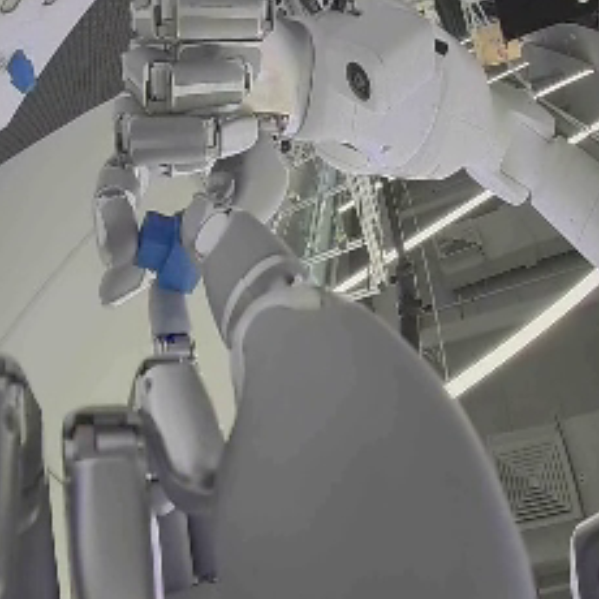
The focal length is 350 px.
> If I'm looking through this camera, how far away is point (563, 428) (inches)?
75.6 in
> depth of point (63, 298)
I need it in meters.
0.941 m
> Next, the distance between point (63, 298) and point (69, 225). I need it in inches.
7.4 in
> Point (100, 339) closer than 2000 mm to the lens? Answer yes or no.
yes
